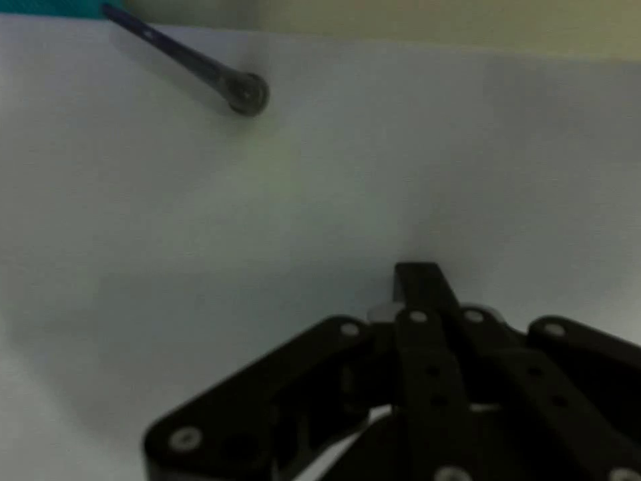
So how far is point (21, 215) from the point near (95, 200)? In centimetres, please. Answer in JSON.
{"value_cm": 2.8}
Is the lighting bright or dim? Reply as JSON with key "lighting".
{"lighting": "dim"}
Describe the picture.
A black robot gripper is in front of a plain whitish surface, with a dark, slim handle-like object with a rounded end near the top left.
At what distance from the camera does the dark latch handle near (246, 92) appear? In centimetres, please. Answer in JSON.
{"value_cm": 15.4}
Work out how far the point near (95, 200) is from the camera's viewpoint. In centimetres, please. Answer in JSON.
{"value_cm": 17.2}
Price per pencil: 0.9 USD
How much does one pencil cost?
0.9 USD
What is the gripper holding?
Nothing visible
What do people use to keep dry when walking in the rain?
An umbrella or raincoat
